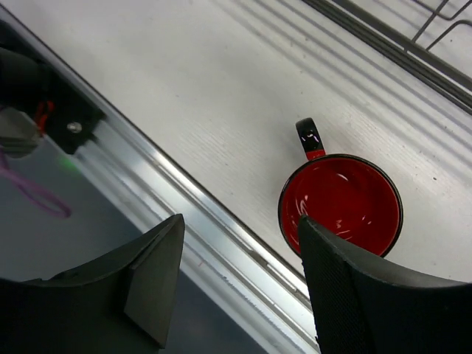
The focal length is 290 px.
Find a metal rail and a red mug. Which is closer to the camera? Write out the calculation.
Metal rail: pixel (184, 184), depth: about 32.7 cm
Red mug: pixel (341, 202), depth: about 28.3 cm
Comparison: 28.3 < 32.7
Answer: red mug
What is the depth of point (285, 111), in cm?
29.7
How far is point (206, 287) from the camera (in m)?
0.329
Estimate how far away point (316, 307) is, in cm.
11.1
